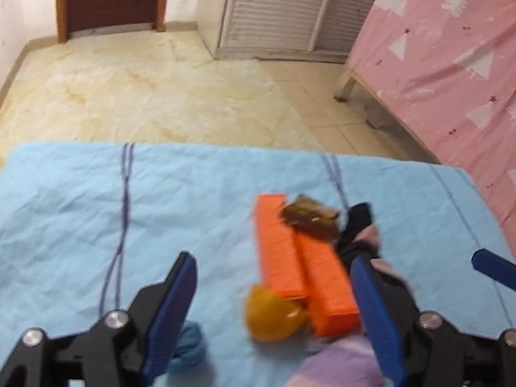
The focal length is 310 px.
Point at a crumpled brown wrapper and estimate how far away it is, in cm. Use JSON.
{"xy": [311, 217], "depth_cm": 22.9}
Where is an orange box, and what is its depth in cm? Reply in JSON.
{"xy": [295, 267], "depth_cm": 19.8}
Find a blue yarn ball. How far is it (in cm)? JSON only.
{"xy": [189, 346], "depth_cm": 15.3}
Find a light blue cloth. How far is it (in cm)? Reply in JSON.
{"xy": [70, 222], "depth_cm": 20.4}
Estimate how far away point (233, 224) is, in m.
0.25
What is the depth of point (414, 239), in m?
0.28
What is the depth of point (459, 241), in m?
0.30
